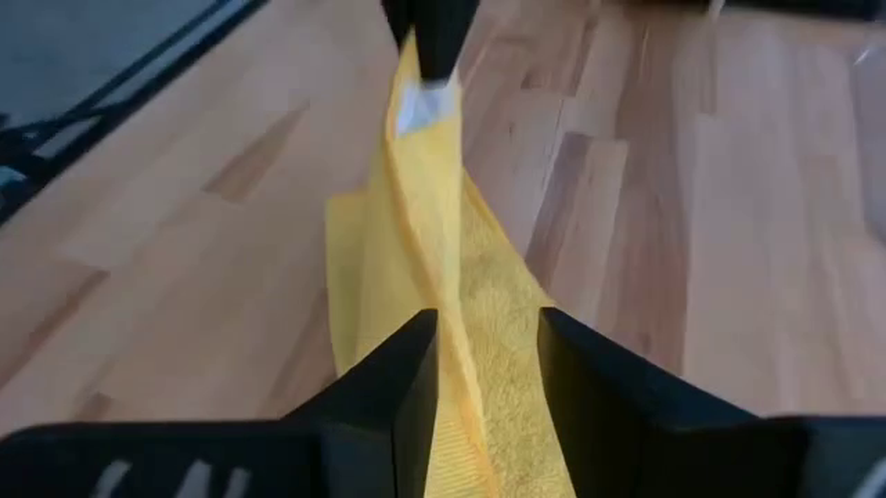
Query: wrist camera: gripper needs up or down to point at the cloth @ (x=493, y=437)?
Result: Down.
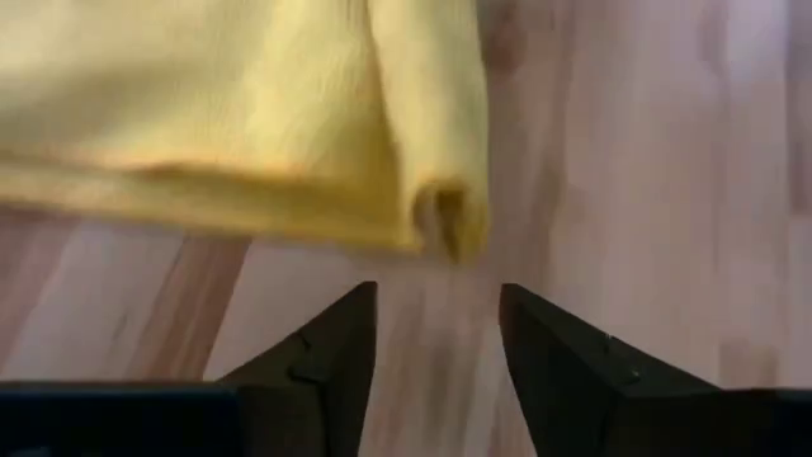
Query: wrist camera: gripper needs up or down to point at the cloth @ (x=246, y=116)?
Result: Up.
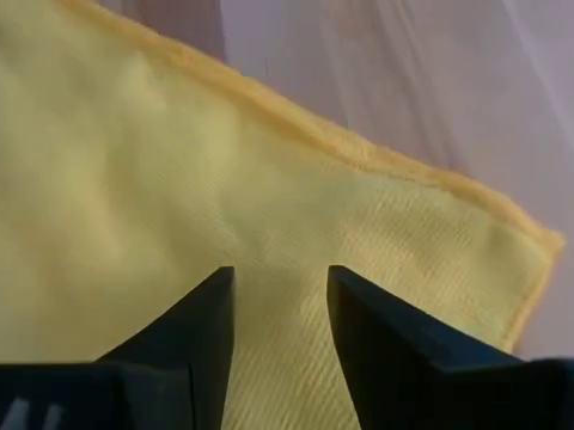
Query: wrist camera: gripper needs up or down to point at the cloth @ (x=90, y=169)?
Result: Up.
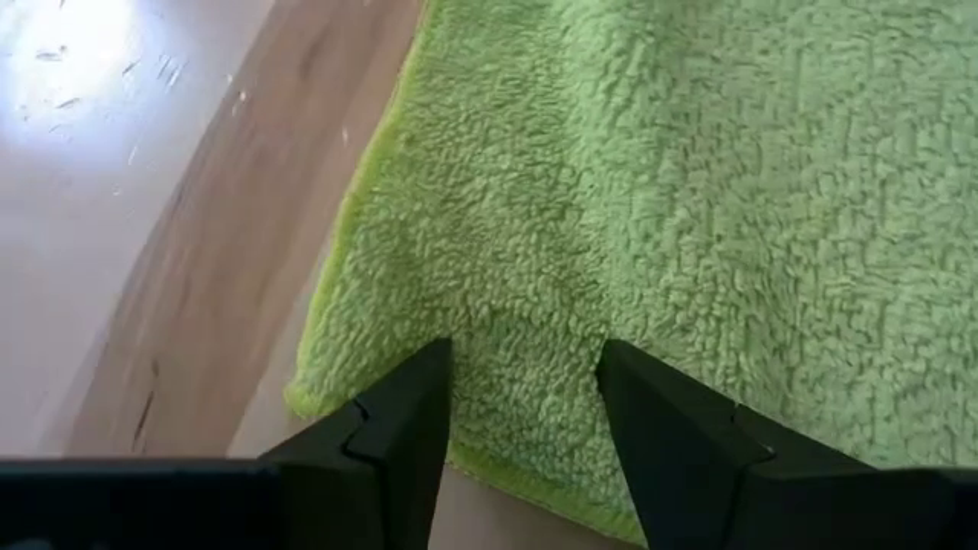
Query: wrist camera: gripper needs up or down to point at the green towel @ (x=667, y=174)?
Result: Up.
